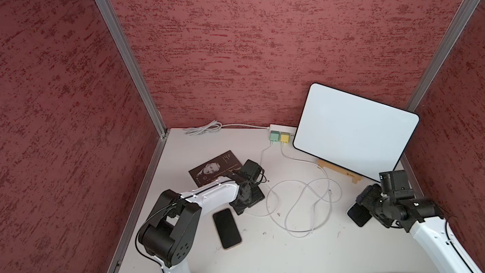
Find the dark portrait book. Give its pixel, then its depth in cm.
(227, 162), 108.9 cm
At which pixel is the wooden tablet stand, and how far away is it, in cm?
(356, 177), 101.1 cm
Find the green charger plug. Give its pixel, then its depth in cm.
(274, 135), 118.2 cm
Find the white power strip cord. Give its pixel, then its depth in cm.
(212, 127), 122.0 cm
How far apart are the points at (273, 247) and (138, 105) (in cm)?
81.2
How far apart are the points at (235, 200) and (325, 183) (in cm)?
48.9
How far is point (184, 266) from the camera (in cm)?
58.1
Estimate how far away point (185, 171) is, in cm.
106.1
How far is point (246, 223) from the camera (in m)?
0.915
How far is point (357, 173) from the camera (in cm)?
101.3
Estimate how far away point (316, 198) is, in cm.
99.6
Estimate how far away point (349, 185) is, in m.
1.033
